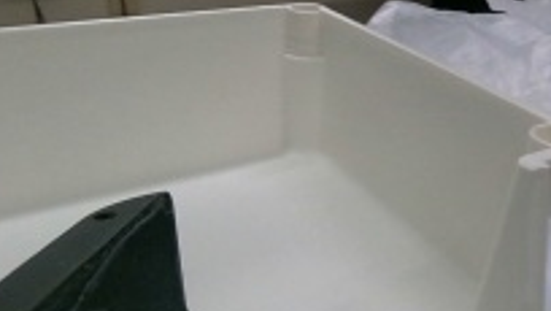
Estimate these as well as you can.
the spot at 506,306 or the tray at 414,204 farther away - The tray at 414,204.
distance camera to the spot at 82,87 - 0.28 m.
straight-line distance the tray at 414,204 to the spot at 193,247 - 0.10 m.
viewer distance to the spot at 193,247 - 0.26 m.
